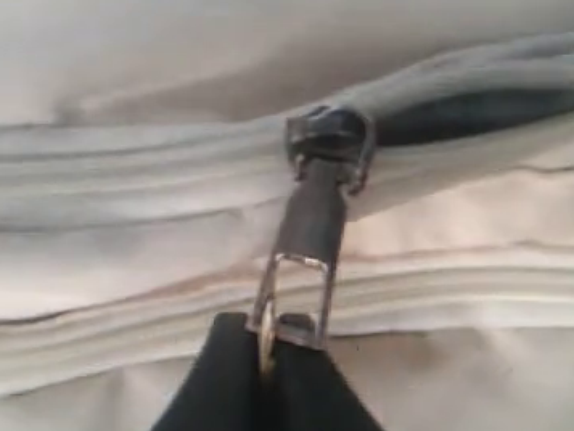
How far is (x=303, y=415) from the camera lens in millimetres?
88

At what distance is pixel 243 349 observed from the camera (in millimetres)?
103

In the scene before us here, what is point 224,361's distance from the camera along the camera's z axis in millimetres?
100

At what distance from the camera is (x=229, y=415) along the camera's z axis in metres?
0.088

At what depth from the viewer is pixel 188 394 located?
0.303 feet

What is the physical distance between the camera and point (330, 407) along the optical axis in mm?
90

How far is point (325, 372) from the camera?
0.098 m

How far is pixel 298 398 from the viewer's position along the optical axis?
9.2 cm

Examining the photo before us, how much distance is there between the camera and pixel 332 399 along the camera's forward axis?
92 mm
